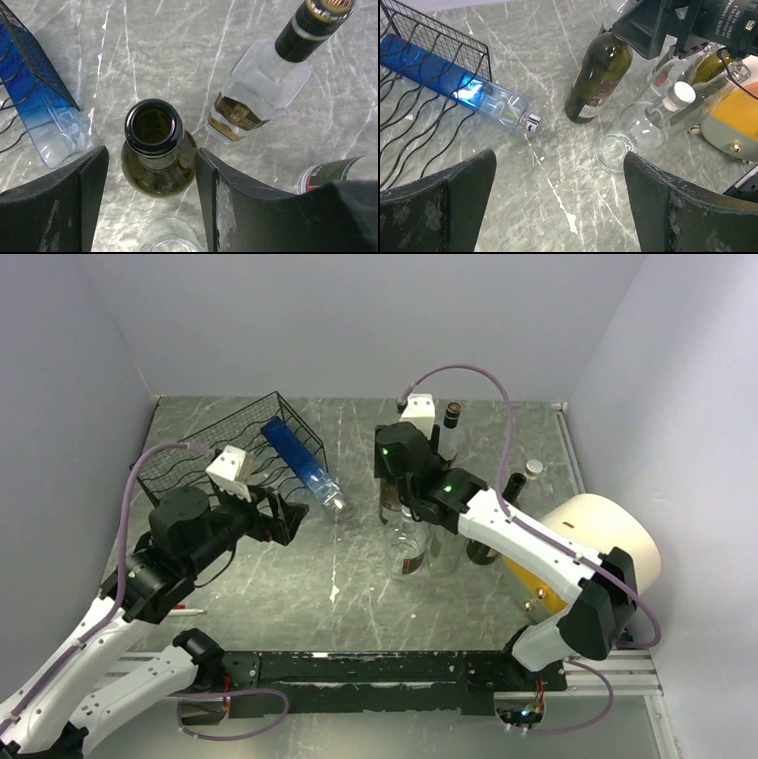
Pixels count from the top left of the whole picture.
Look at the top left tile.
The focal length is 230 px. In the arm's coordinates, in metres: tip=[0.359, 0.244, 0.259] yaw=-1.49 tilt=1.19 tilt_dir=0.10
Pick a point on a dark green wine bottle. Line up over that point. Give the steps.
Dark green wine bottle: at (153, 126)
Going straight down, the gripper lands at: (151, 153)
Offset right in the image ≈ 0.004 m
Offset up in the image ≈ 0.008 m
Image right, in the arm's axes = (cos(yaw), sin(yaw)) = (cos(-1.49), sin(-1.49)) = (0.081, -0.997)
Image up, in the arm's axes = (-sin(yaw), cos(yaw)) = (0.997, 0.081)
Move = offset right · image right + offset up · image up = 0.004 · (0.081, -0.997) + 0.008 · (0.997, 0.081) = (0.008, -0.003) m
Target = tip + move = (0.359, 0.244) + (0.008, -0.003) = (0.367, 0.241) m
Length of the move = √(0.008² + (-0.003)²) = 0.009 m
Already lined up (within 0.02 m)? 0.009 < 0.02, so yes
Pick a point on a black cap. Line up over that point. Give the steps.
Black cap: at (296, 39)
Going straight down, the gripper lands at: (151, 153)
Offset right in the image ≈ 0.105 m
Offset up in the image ≈ 0.081 m
Image right, in the arm's axes = (cos(yaw), sin(yaw)) = (cos(-1.49), sin(-1.49)) = (0.081, -0.997)
Image up, in the arm's axes = (-sin(yaw), cos(yaw)) = (0.997, 0.081)
Move = offset right · image right + offset up · image up = 0.105 · (0.081, -0.997) + 0.081 · (0.997, 0.081) = (0.089, -0.098) m
Target = tip + move = (0.359, 0.244) + (0.089, -0.098) = (0.448, 0.146) m
Length of the move = √(0.089² + (-0.098)²) = 0.132 m
Already lined up (within 0.02 m)? 0.132 ≥ 0.02, so no
